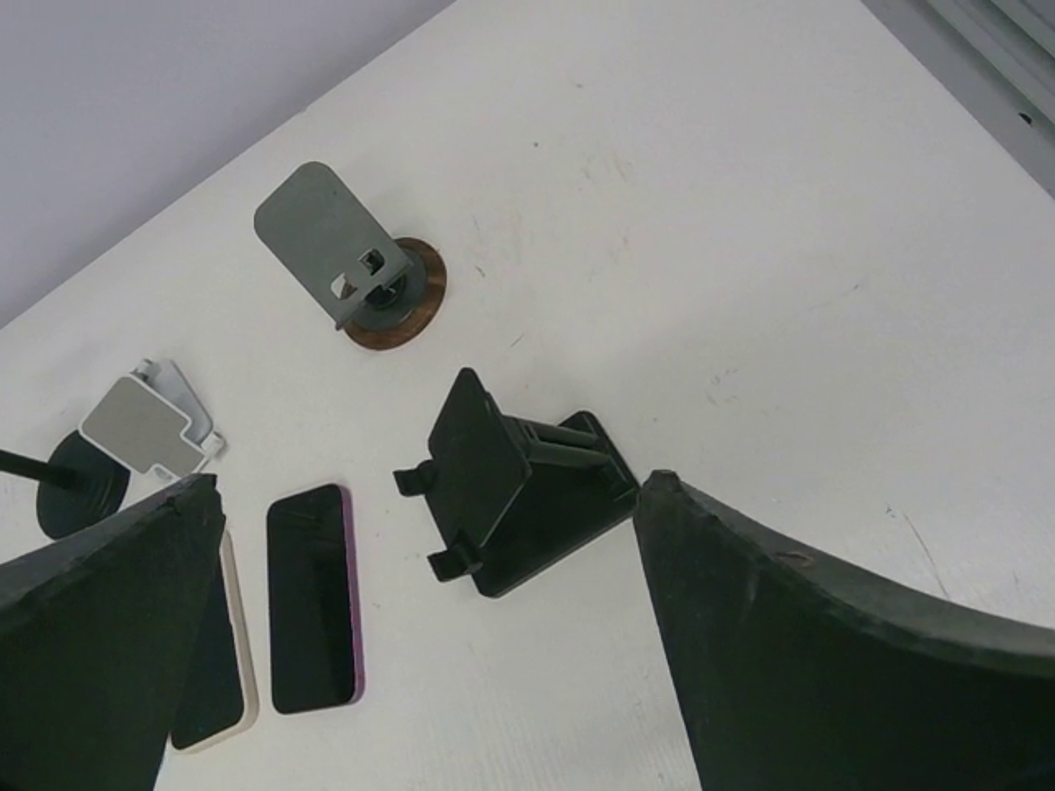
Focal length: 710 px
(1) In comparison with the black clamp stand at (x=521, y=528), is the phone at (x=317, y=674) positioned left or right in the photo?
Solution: Left.
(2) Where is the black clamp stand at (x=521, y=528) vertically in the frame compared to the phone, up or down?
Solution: Up.
